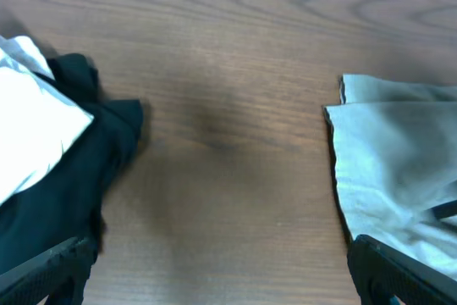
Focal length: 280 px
Right now, the cloth at pixel [411, 139] is 0.36 m from the gripper tips.
Right now, the black garment at pixel [51, 213] is 0.16 m from the gripper tips.
